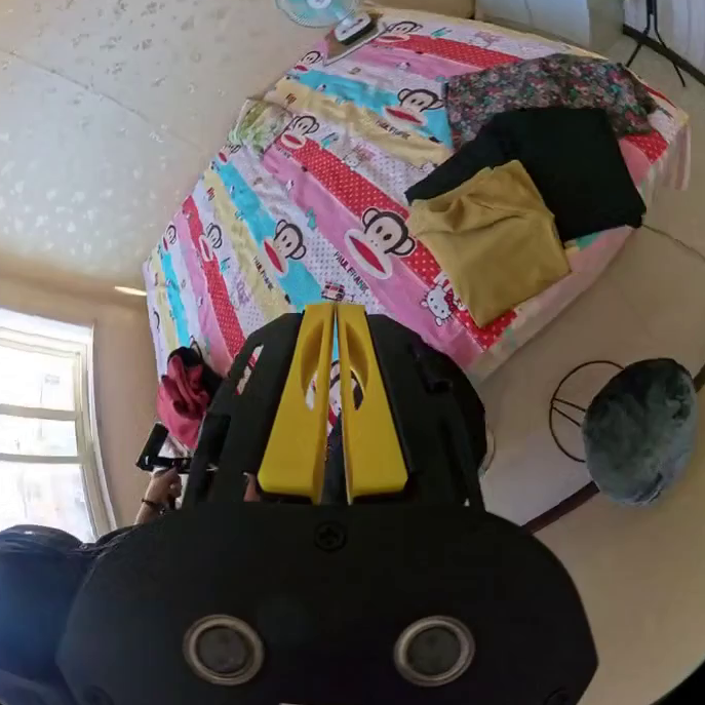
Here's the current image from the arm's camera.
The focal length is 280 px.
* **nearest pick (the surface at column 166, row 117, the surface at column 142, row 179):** the surface at column 166, row 117
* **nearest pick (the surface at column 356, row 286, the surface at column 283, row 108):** the surface at column 356, row 286
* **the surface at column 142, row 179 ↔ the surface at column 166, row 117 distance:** 0.424 m
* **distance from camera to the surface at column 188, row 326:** 1.277 m
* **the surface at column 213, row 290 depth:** 1.178 m
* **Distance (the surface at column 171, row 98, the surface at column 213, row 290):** 1.137 m
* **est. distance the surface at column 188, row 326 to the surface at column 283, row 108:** 1.213 m
